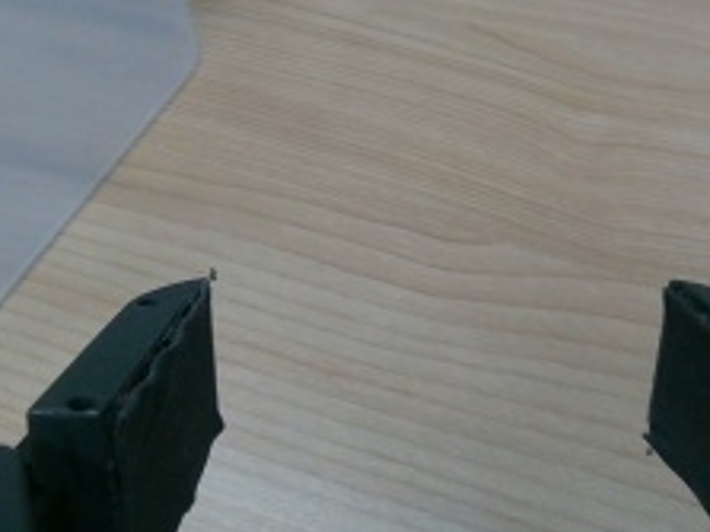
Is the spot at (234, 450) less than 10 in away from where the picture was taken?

Yes

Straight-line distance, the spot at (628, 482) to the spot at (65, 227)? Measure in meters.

0.160 m

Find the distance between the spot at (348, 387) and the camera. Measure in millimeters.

162 mm

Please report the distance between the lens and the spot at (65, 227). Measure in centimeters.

19.8 cm

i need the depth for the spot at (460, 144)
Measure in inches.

8.3 in

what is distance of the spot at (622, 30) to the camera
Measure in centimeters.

24.3 cm

